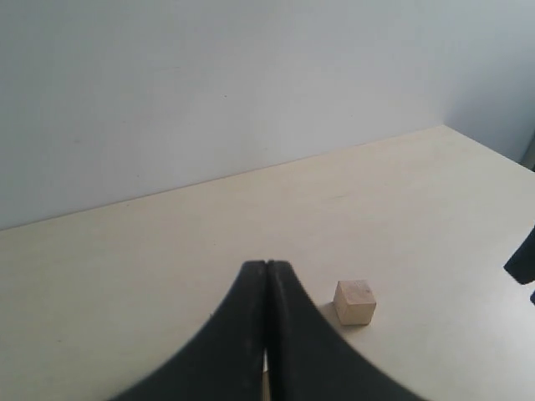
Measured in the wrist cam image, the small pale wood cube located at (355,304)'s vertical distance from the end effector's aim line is 9.5 inches down.
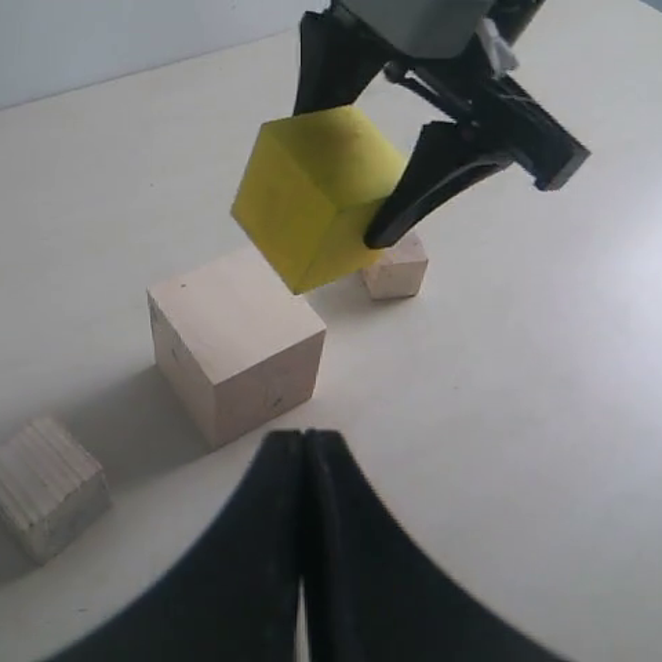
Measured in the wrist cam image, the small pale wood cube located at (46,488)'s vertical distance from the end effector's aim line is 5.7 inches down.
